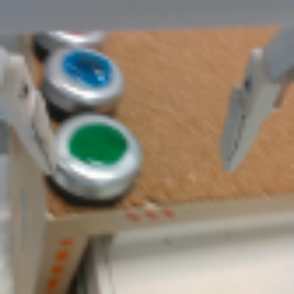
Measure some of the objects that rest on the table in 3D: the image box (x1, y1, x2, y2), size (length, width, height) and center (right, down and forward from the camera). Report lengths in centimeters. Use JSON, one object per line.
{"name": "round silver button", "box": [52, 116, 144, 203], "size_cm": [6.2, 6.0, 3.7], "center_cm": [-3.9, 1.2, 27.9]}
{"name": "round silver button", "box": [42, 49, 122, 112], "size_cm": [6.4, 5.6, 4.2], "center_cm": [-5.6, -4.9, 32.1]}

